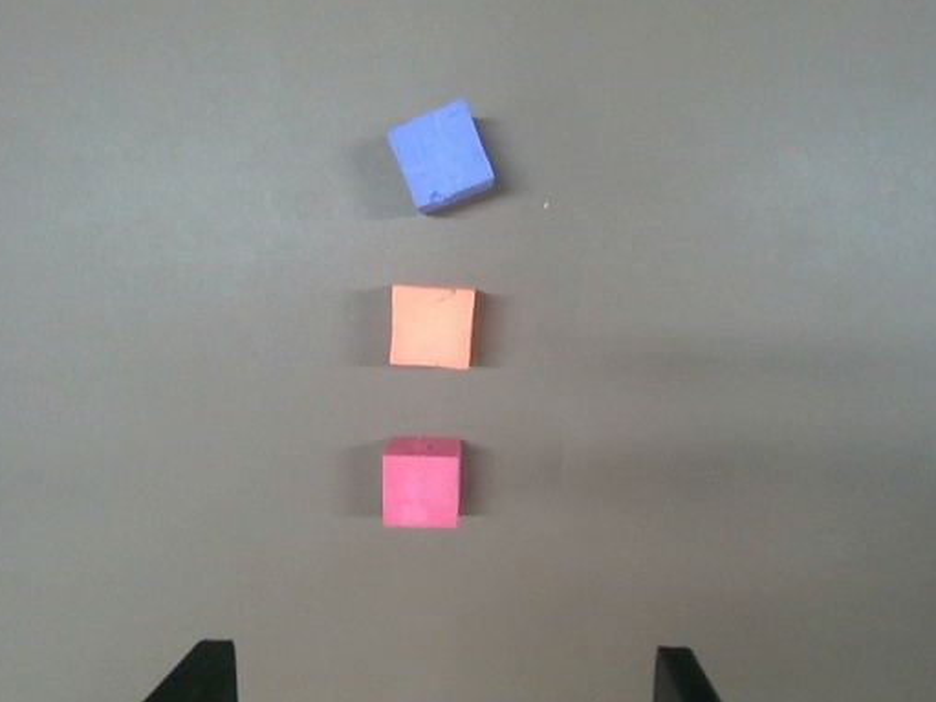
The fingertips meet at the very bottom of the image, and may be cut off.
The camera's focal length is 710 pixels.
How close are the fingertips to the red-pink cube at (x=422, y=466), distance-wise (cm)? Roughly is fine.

40 cm.

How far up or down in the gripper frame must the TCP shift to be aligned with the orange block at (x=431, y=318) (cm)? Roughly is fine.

Up 11 cm.

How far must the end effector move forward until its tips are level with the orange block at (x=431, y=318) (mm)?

389 mm.

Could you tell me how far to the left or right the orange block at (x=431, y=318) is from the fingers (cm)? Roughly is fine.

Left 4 cm.

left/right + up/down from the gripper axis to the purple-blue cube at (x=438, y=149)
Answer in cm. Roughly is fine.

Left 3 cm, up 22 cm.

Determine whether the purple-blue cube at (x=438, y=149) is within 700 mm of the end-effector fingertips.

Yes.

